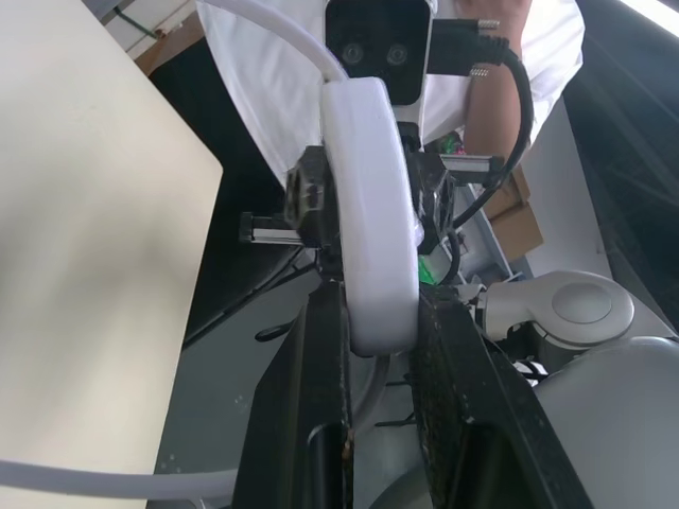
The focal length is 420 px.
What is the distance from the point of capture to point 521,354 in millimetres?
346

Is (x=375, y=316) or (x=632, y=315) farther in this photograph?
(x=632, y=315)

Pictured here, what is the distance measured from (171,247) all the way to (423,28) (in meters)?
0.350

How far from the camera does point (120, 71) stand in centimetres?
49.9

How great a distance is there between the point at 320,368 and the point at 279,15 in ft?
0.320

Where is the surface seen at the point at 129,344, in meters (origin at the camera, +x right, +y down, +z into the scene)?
(-0.158, 0.067, 0.313)

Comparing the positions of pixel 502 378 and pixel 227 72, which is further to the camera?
pixel 227 72

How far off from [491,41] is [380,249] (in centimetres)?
14.3

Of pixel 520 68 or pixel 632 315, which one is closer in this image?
pixel 520 68

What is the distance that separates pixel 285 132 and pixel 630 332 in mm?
553

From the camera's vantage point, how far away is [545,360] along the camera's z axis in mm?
332

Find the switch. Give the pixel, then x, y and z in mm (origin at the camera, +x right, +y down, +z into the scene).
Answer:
(367, 212), at (5, -9, 82)

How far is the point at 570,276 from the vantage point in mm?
343

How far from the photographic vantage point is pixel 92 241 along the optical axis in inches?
13.02

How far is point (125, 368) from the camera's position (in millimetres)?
299

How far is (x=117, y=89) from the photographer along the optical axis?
0.471 meters

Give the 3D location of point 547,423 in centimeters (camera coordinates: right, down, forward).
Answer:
(3.1, 2.5, 6.1)

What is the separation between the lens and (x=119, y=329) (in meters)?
0.311
